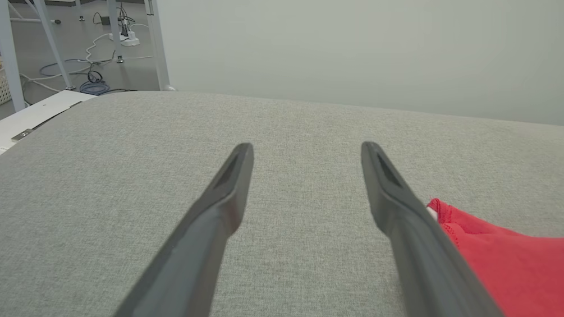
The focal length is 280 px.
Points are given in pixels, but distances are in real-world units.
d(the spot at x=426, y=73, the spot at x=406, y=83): 54 millimetres
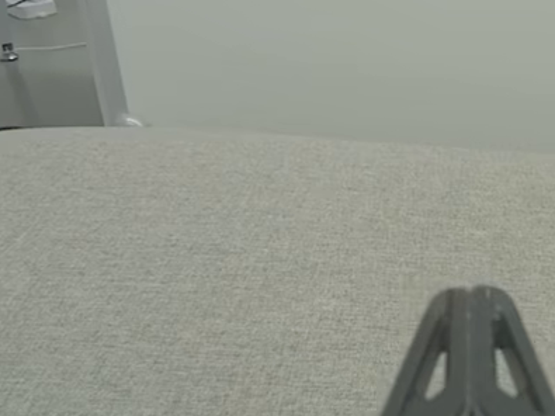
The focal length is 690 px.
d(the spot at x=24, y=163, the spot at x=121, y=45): 323 millimetres
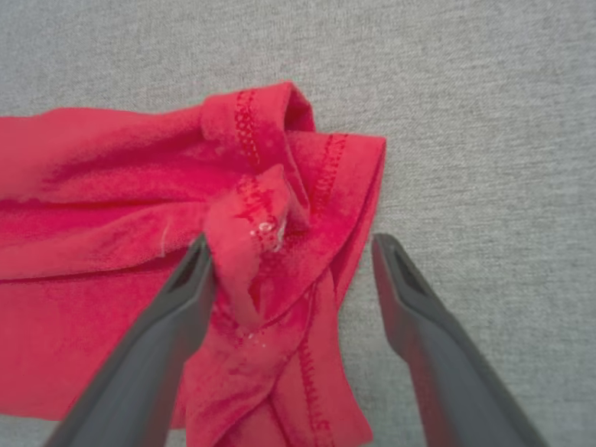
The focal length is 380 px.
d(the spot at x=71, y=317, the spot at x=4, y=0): 203 millimetres
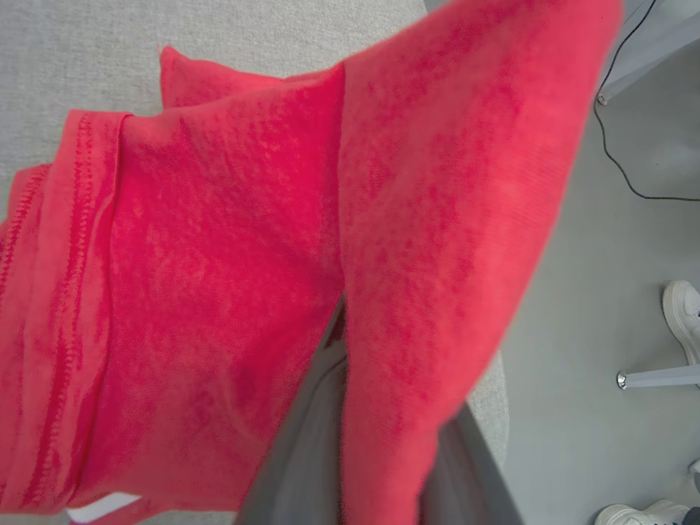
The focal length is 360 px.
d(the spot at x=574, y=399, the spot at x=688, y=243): 630 millimetres
